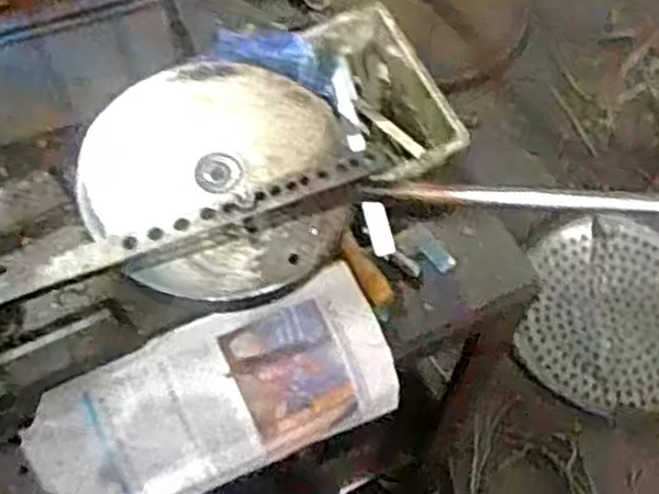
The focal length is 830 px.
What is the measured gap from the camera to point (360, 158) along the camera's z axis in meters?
0.595

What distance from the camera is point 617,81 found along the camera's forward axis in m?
1.712

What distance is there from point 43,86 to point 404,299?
1.181ft

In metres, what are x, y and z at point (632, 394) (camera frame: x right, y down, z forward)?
(0.538, 0.264, 1.435)

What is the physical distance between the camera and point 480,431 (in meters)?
1.375

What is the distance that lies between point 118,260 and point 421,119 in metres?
0.361

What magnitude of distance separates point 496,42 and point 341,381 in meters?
1.364

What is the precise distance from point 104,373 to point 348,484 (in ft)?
1.863

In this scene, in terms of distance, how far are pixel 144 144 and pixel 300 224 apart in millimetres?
130

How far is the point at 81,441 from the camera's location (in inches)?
24.19

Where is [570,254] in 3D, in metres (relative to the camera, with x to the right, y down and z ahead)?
(0.452, 0.017, 1.539)

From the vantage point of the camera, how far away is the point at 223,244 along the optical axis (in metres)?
0.571

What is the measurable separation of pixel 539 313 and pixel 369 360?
35.36 inches

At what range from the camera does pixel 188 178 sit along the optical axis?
1.974 feet

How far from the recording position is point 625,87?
1.706 meters

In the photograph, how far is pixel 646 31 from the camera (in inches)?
68.72

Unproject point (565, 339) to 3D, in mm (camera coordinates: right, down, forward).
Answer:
(427, 170, 1476)

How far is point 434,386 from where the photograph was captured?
1134mm
